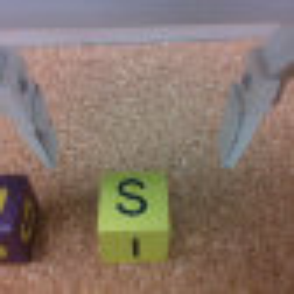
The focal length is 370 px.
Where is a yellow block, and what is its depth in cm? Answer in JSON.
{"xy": [134, 218], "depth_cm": 17.3}
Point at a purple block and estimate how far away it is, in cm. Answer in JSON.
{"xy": [15, 218], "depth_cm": 17.2}
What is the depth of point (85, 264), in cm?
19.4
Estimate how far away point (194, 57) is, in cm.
31.1
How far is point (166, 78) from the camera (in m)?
0.293
